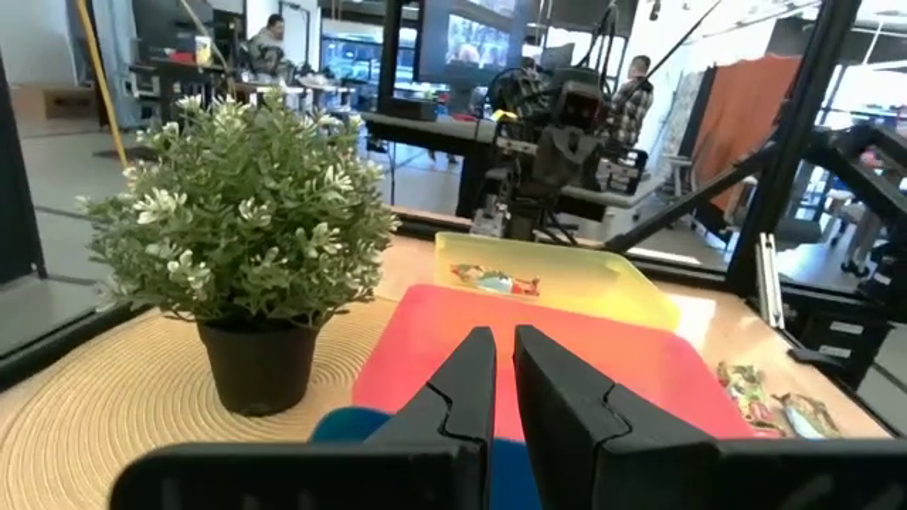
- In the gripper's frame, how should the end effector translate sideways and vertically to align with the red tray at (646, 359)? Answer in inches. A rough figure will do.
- right by 6 inches / down by 6 inches
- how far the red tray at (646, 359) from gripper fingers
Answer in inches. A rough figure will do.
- 13 inches
